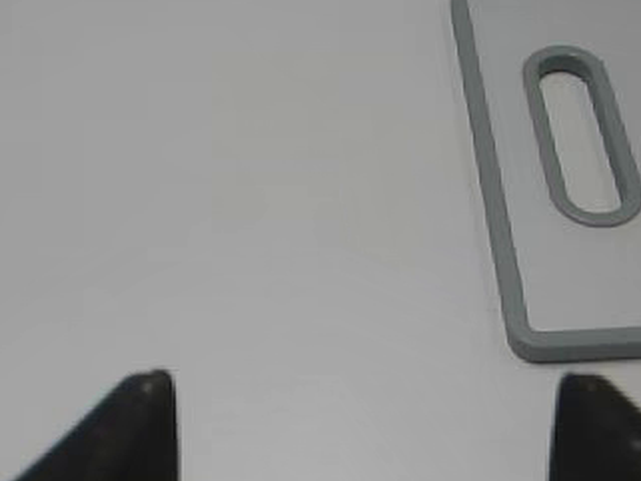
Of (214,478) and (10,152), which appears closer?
(214,478)

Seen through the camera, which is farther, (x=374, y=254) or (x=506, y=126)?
(x=506, y=126)

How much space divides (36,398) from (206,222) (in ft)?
0.33

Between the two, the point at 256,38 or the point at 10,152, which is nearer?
the point at 10,152

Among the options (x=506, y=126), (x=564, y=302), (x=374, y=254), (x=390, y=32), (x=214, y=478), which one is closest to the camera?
(x=214, y=478)

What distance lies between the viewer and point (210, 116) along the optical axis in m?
0.47

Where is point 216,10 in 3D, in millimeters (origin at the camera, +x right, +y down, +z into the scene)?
(-55, -123, 519)

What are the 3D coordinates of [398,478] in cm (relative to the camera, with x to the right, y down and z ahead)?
(2.8, 8.5, 35.7)

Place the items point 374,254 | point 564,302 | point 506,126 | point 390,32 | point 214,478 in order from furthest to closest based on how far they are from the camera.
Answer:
point 390,32 → point 506,126 → point 374,254 → point 564,302 → point 214,478

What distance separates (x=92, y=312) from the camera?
1.341ft

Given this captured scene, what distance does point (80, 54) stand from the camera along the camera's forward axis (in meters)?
0.50

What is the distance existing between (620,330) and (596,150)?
0.317 feet

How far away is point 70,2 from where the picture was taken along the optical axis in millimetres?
530

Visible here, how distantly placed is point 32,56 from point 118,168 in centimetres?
9.6

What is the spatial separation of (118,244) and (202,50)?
0.410 ft

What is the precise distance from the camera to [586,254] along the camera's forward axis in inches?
15.83

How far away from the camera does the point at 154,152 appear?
460 millimetres

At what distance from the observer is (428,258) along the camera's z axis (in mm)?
413

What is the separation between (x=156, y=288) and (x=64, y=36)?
174 millimetres

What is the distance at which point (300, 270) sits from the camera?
415 millimetres

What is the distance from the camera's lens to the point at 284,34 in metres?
0.50

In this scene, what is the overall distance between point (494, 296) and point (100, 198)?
0.18m

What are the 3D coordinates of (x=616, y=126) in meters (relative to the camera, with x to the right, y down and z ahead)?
(0.135, -0.052, 0.442)
